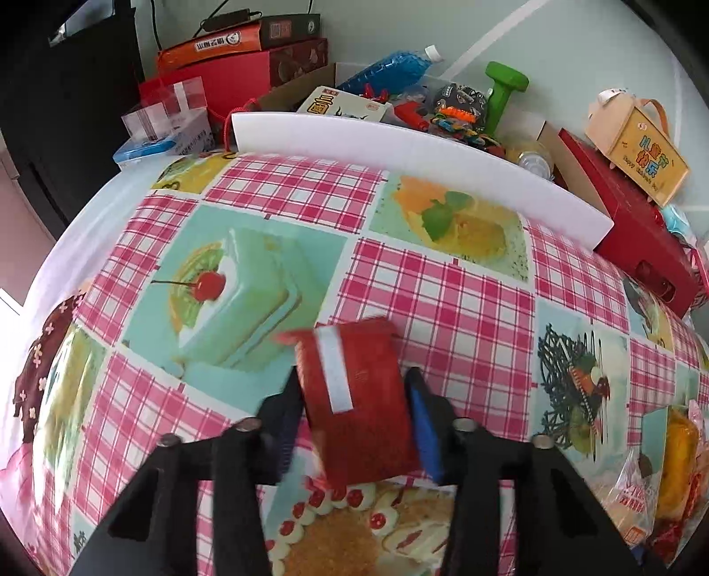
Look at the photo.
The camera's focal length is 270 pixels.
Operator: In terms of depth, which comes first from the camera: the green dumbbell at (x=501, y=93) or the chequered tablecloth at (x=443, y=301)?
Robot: the chequered tablecloth
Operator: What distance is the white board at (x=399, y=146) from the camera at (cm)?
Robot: approx. 20.0 cm
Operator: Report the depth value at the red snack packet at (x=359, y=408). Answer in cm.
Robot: approx. 9.9 cm
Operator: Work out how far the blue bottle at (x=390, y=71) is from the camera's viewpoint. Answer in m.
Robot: approx. 0.303 m
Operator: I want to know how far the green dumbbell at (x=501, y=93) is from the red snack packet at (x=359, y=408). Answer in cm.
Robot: approx. 48.7 cm
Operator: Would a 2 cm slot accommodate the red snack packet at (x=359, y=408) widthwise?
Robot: no
